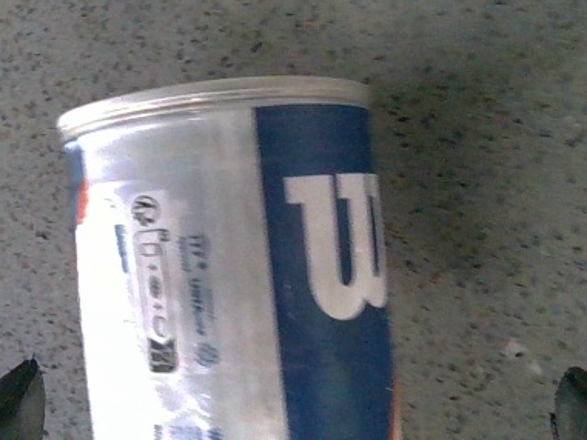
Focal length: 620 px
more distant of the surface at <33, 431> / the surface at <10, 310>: surface at <10, 310>
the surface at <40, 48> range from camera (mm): 207
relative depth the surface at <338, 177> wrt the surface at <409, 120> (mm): -51
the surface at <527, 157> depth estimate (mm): 165
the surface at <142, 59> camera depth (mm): 196
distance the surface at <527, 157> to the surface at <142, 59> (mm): 119
